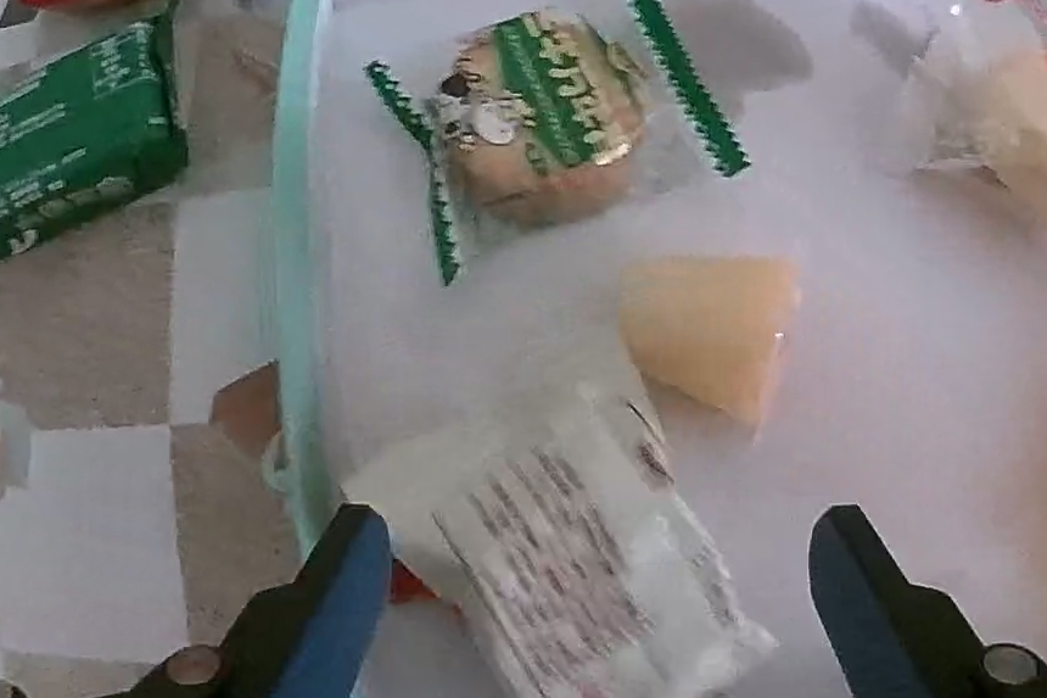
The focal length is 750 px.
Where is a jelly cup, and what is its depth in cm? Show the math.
Position in the image: (715, 329)
Endpoints: (619, 304), (784, 350)
Size in the image = sqrt((784 - 619)^2 + (350 - 304)^2) = 171 px
Physical size: about 3.7 cm
Depth = focal length * physical size / size in the image = 750 * 3.7 / 171 = 16.2 cm
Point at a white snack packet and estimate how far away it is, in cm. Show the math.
Position in the image: (587, 585)
Endpoints: (471, 639), (687, 504)
Size in the image = sqrt((687 - 471)^2 + (639 - 504)^2) = 255 px
Physical size: about 5.3 cm
Depth = focal length * physical size / size in the image = 750 * 5.3 / 255 = 15.6 cm
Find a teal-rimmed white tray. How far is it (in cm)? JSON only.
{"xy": [289, 171], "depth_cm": 15.9}
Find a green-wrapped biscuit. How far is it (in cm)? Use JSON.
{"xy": [544, 134], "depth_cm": 17.1}
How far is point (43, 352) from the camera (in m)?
0.167
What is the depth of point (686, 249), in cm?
19.0
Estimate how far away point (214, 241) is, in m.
0.180
